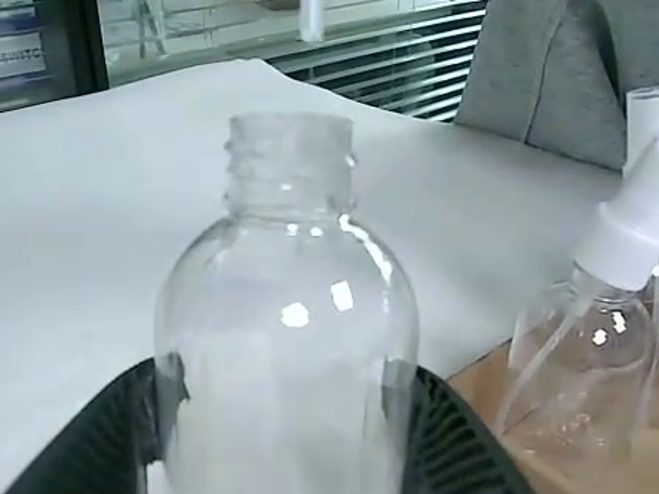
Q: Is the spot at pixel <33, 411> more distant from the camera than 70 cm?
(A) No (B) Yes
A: (A) No
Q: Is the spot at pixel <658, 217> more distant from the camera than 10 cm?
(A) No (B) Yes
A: (B) Yes
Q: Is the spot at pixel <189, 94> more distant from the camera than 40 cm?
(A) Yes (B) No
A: (A) Yes
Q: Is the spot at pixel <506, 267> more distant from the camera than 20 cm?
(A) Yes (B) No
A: (A) Yes
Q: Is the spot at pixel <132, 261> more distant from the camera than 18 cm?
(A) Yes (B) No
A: (A) Yes
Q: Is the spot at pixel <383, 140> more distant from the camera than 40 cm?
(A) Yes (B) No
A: (A) Yes
